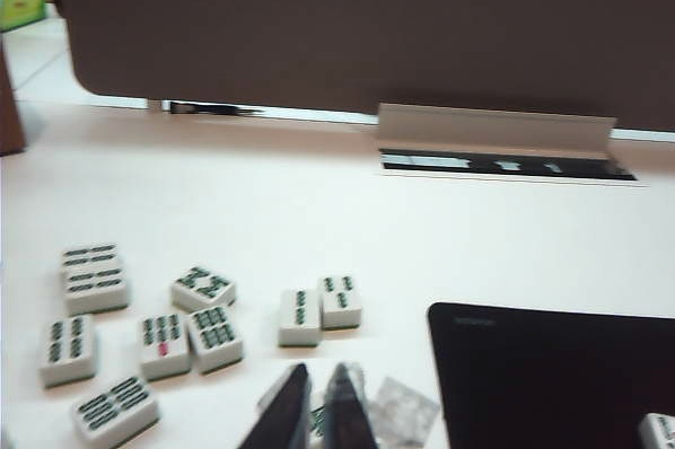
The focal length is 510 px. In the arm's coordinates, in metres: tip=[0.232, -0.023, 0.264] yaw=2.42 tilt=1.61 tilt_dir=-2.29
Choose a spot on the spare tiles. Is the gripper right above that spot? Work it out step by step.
Spare tiles: pixel (159, 341)
Spot straight below the gripper: below the picture
Offset right in the picture ≈ -0.130 m
Offset up in the picture ≈ 0.212 m
Picture right, in the arm's axes = (cos(yaw), sin(yaw)) = (cos(2.42), sin(2.42)) = (-0.751, 0.661)
Picture up, in the arm's axes = (-sin(yaw), cos(yaw)) = (-0.661, -0.751)
Move = offset right · picture right + offset up · picture up = -0.130 · (-0.751, 0.661) + 0.212 · (-0.661, -0.751) = (-0.043, -0.245) m
Target = tip + move = (0.232, -0.023) + (-0.043, -0.245) = (0.189, -0.268) m
Length of the move = √((-0.043)² + (-0.245)²) = 0.249 m
Lined up (within 0.02 m)? 0.249 ≥ 0.02, so no
